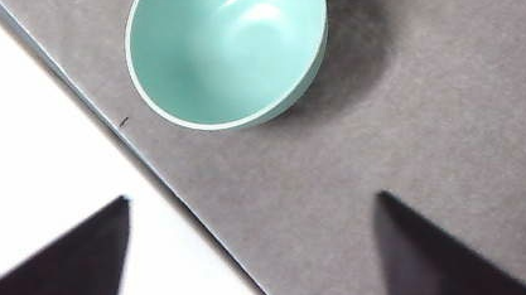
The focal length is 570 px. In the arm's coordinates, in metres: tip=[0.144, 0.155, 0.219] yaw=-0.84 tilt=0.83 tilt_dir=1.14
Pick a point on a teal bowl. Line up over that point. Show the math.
Teal bowl: at (227, 33)
Spot straight below the gripper: (404, 264)
Offset right in the image ≈ -0.097 m
Offset up in the image ≈ 0.142 m
Image right, in the arm's axes = (cos(yaw), sin(yaw)) = (cos(-0.84), sin(-0.84)) = (0.667, -0.745)
Image up, in the arm's axes = (-sin(yaw), cos(yaw)) = (0.745, 0.667)
Move = offset right * image right + offset up * image up = -0.097 * (0.667, -0.745) + 0.142 * (0.745, 0.667) = (0.041, 0.167) m
Goal = tip + move = (0.144, 0.155) + (0.041, 0.167) = (0.185, 0.322) m
Length of the move = sqrt(0.041^2 + 0.167^2) = 0.172 m
Already lined up (within 0.02 m)? 0.172 >= 0.02, so no
